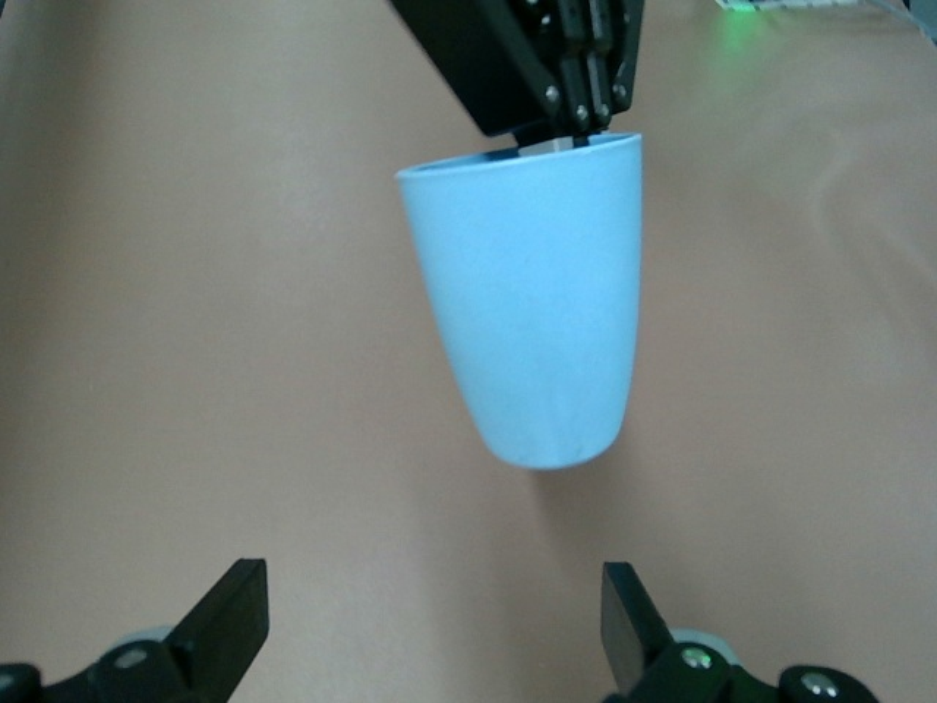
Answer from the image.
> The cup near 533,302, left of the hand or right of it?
right
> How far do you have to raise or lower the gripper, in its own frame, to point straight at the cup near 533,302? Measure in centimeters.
up 7.8cm
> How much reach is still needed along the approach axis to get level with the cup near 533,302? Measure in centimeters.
3.8cm
